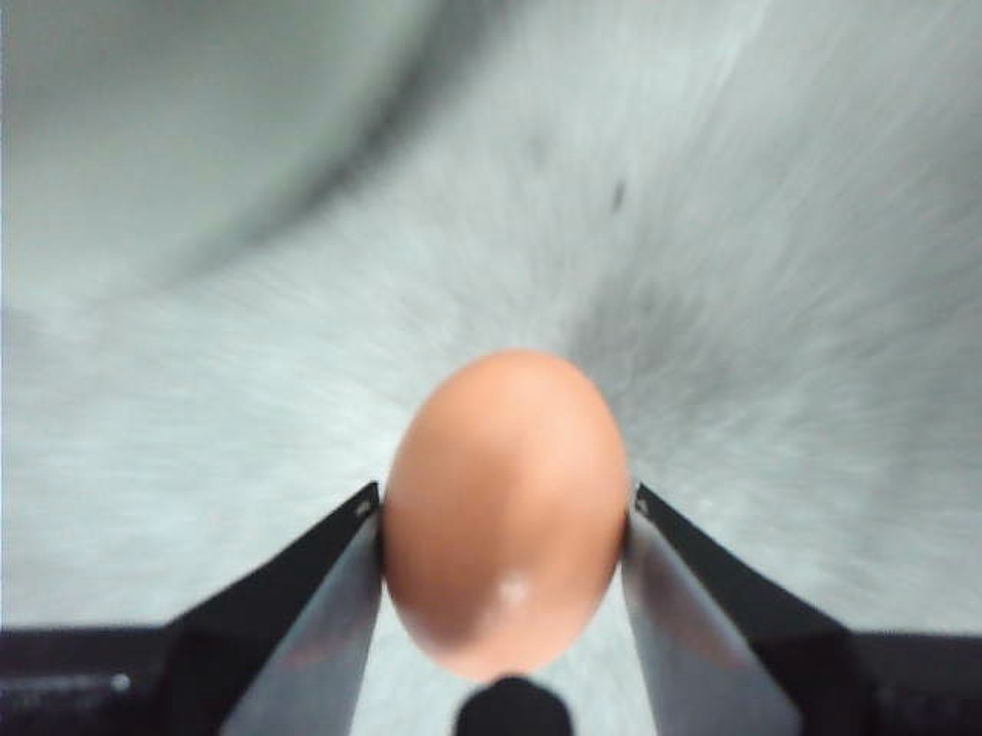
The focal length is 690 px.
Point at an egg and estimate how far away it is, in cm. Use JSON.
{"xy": [507, 499], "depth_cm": 10.3}
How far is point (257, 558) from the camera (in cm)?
20.3
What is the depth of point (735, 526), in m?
0.19
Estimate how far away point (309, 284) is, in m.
0.20
